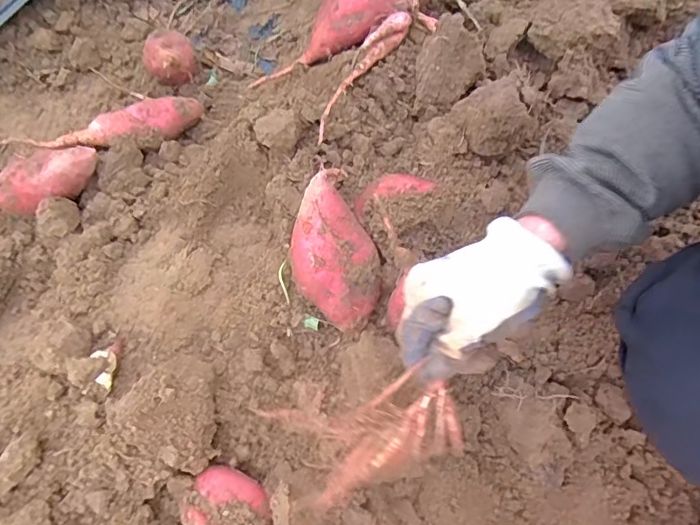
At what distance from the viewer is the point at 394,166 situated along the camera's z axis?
0.58m

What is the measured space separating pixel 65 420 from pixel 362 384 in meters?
0.30

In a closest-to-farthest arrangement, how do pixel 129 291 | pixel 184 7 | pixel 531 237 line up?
1. pixel 531 237
2. pixel 129 291
3. pixel 184 7

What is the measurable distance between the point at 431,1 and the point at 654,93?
1.377 feet

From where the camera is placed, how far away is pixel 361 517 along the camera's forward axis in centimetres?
45.7

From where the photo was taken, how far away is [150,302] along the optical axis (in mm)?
566

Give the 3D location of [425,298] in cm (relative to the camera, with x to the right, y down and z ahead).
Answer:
(4.9, 2.3, 32.5)

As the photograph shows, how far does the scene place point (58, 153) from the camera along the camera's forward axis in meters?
0.61

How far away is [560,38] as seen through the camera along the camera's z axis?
0.54 metres

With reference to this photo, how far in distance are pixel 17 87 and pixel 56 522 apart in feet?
2.09

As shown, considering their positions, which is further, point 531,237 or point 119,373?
point 119,373

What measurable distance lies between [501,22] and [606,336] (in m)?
0.38

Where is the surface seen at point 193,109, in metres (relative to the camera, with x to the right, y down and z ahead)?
(-0.217, -0.212, 0.701)

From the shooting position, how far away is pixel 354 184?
1.864ft

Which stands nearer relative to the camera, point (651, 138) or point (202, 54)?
point (651, 138)

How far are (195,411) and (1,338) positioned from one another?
1.024 feet

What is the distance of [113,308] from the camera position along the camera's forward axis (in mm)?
573

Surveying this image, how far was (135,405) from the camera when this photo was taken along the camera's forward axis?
454 millimetres

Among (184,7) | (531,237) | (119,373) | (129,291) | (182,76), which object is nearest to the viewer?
(531,237)

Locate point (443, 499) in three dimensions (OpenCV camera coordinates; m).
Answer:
(0.087, 0.220, 0.465)

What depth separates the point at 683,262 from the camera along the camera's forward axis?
11.67 inches

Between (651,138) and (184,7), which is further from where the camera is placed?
(184,7)

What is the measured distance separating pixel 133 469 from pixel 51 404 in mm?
125
